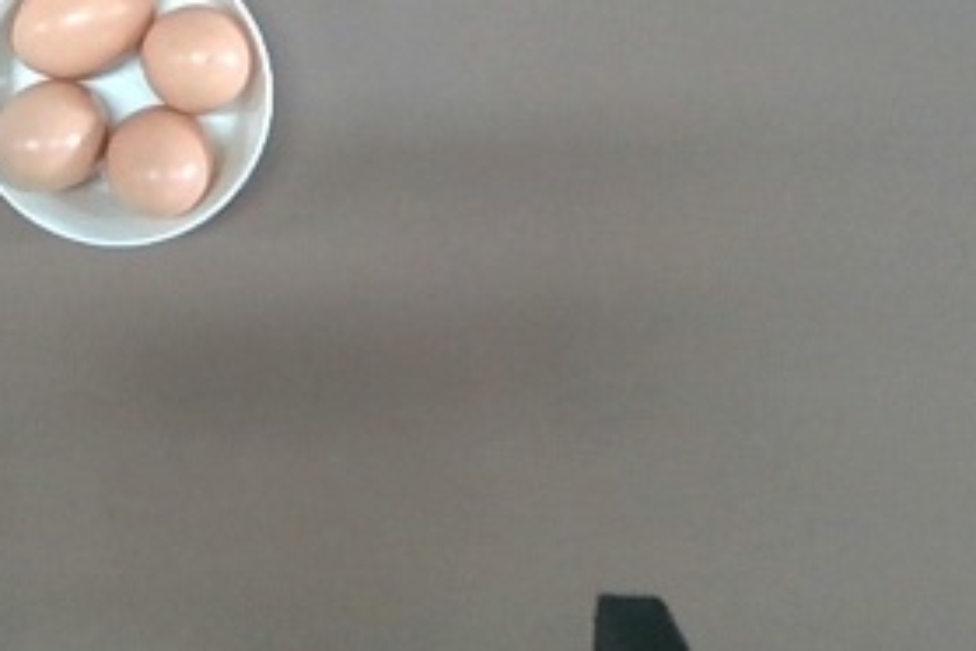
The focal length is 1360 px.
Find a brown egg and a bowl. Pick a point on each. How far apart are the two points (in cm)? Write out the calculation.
Brown egg: pixel (162, 159), depth ≈ 51.7 cm
Bowl: pixel (85, 215), depth ≈ 53.0 cm
Gap across the image ≈ 3.9 cm
Depth gap = 53.0 − 51.7 = 1.3 cm
Total distance = √(gap across the image² + depth gap²) = √(3.9² + 1.3²) = 4.1 cm
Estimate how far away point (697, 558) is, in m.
0.599
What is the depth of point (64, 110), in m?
0.520
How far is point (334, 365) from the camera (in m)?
0.583
